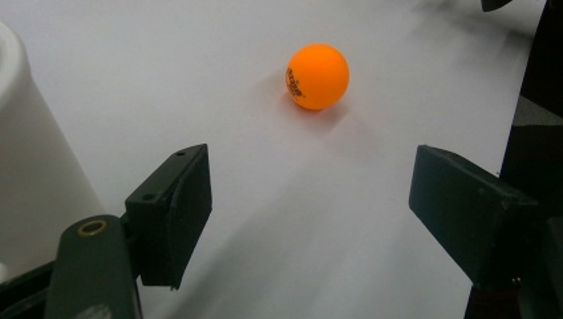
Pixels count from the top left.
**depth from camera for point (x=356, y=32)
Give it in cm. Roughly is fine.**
27 centimeters.

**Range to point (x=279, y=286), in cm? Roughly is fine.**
13 centimeters.

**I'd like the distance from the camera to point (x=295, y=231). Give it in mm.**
143 millimeters.

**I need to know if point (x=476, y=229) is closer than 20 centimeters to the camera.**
Yes.

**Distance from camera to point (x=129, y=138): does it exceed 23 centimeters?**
No.

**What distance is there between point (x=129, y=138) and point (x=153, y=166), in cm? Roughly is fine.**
2 centimeters.

